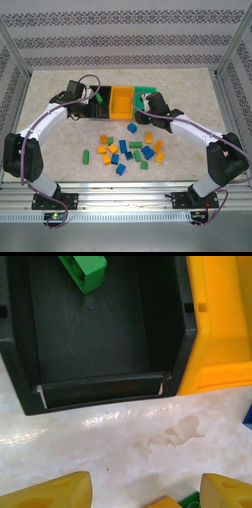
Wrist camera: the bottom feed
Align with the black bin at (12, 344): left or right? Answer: I'd say left.
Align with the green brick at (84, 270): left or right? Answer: I'd say left.
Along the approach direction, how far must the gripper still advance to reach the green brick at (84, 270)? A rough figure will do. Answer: 14 centimetres forward.
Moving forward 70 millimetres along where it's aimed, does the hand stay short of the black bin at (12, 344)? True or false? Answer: False.
